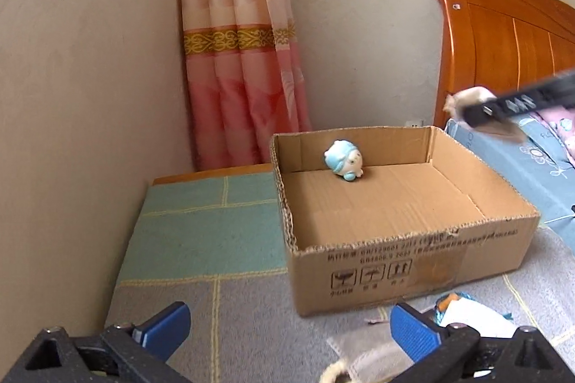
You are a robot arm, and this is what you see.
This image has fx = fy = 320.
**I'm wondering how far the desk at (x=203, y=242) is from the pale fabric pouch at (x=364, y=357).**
22.0 centimetres

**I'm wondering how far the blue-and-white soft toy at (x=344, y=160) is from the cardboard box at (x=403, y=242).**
20.1 centimetres

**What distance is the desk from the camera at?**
35.4 centimetres

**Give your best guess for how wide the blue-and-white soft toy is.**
5.8 centimetres

